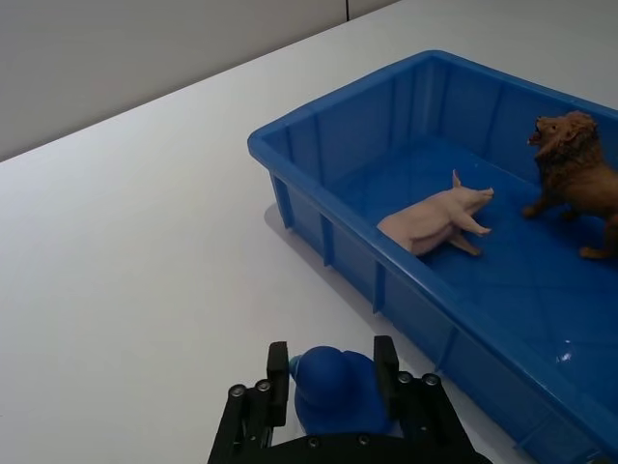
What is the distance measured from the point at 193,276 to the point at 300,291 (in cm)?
7.4

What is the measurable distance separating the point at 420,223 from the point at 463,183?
90mm

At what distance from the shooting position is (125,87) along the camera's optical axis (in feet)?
1.377

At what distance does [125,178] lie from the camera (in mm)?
335

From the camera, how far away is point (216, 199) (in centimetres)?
30.6

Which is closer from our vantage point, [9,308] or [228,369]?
[228,369]

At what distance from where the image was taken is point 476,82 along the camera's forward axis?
0.273 m

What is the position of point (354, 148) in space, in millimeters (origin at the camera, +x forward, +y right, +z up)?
(289, 34, 59)

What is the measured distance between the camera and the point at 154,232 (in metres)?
0.285

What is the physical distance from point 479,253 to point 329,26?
17.44 inches

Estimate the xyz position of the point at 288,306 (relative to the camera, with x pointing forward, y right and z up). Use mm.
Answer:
(232, -14, -49)

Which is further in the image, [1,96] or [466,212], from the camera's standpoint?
[1,96]

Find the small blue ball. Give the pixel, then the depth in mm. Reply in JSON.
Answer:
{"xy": [333, 391], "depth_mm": 145}

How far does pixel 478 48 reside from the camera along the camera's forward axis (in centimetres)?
45.7

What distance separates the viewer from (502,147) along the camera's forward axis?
282 millimetres

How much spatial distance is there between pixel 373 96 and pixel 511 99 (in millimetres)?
94

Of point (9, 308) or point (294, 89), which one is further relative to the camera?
point (294, 89)

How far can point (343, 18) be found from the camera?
0.556 meters
